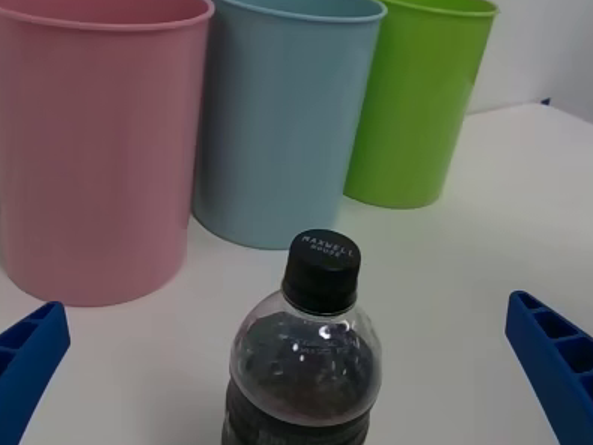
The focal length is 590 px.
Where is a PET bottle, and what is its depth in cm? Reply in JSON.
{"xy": [297, 415], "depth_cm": 24.1}
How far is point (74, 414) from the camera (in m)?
0.366
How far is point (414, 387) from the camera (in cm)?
42.1
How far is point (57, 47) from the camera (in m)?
0.355
